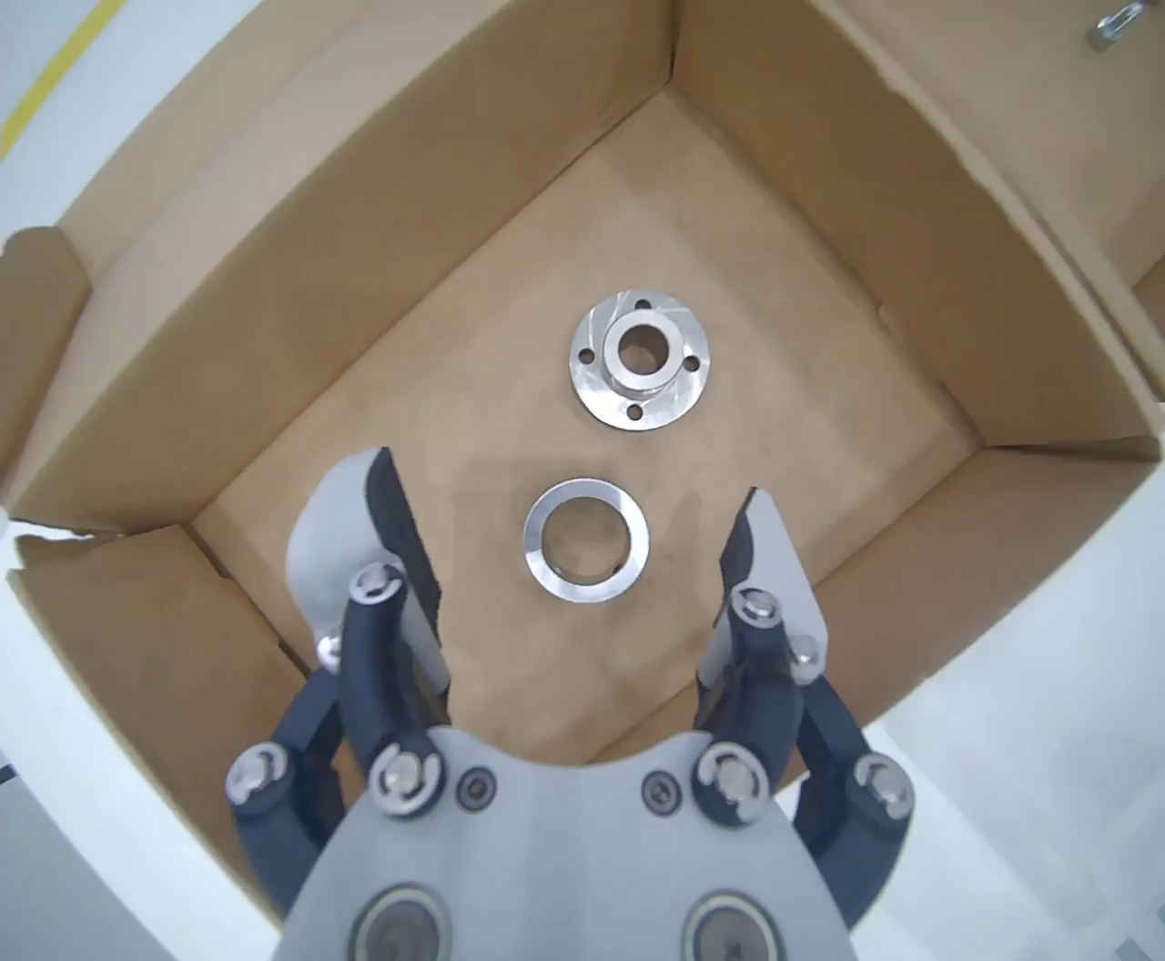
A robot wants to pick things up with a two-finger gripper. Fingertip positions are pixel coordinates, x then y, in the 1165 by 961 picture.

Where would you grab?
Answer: [[502, 524], [672, 552]]

